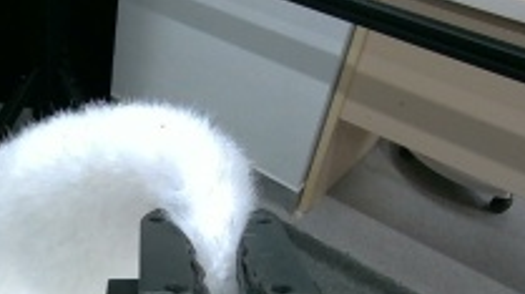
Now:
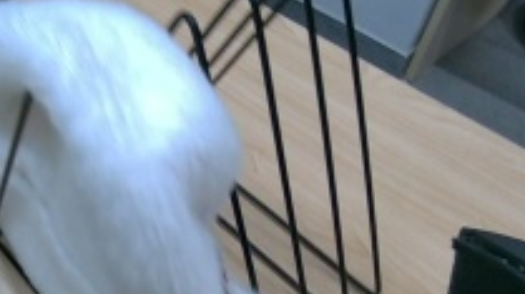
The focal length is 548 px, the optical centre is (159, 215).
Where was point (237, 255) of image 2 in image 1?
out of view
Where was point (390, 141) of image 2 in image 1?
out of view
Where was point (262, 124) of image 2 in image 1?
out of view
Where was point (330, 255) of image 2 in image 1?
out of view
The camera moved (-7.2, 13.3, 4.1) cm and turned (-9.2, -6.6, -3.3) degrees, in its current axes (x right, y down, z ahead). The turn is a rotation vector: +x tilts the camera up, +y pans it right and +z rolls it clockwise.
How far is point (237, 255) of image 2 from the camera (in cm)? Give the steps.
In image 1: out of view, so can't triangulate
Estimated depth: about 35.1 cm
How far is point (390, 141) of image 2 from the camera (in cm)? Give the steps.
In image 1: out of view, so can't triangulate
Estimated depth: about 42.8 cm
